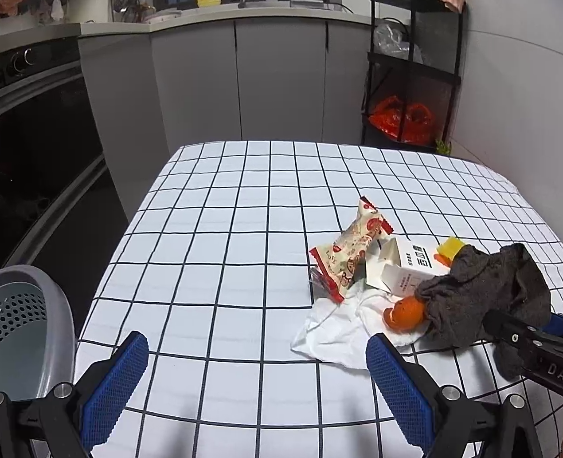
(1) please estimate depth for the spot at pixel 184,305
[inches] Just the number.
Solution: 8.2
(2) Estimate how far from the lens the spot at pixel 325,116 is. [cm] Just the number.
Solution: 110.7
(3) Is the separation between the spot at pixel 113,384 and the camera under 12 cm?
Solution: Yep
